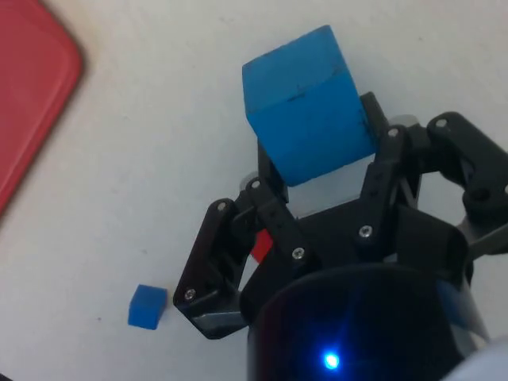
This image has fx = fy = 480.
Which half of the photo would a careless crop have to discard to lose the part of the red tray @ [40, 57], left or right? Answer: left
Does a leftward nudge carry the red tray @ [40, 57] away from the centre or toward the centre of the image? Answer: away from the centre
